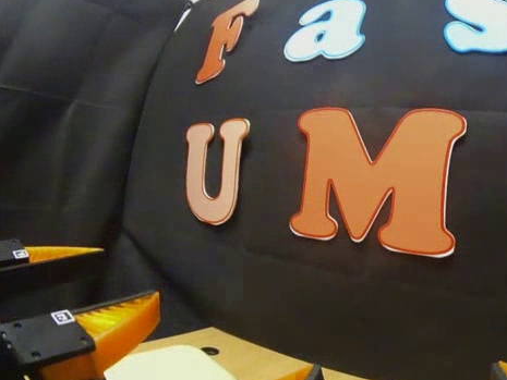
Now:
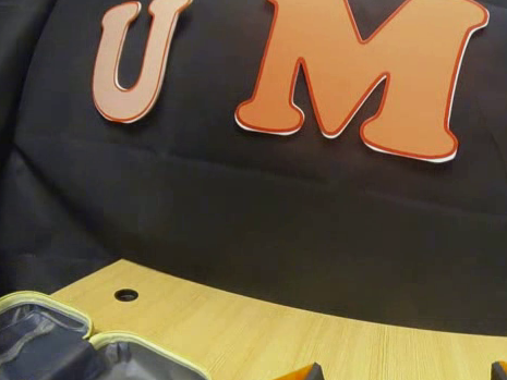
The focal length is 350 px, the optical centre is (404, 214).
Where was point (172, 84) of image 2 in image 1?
[244, 198]
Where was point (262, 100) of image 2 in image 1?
[307, 213]
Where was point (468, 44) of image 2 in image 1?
[452, 153]
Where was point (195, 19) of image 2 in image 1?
[254, 145]
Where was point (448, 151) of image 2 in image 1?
[447, 248]
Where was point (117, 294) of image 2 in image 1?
[202, 349]
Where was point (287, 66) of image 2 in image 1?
[321, 186]
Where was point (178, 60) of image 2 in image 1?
[246, 179]
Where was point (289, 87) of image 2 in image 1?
[324, 203]
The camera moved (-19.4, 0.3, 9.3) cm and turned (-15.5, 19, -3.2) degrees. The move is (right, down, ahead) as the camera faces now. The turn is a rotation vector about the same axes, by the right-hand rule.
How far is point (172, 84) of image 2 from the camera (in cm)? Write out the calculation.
Same point in image 1: (244, 198)
Lens distortion: too large to triangulate
Depth by eye ~ 47.9 cm
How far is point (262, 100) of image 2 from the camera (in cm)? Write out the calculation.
Same point in image 1: (307, 213)
Lens distortion: too large to triangulate
Depth by eye ~ 49.7 cm
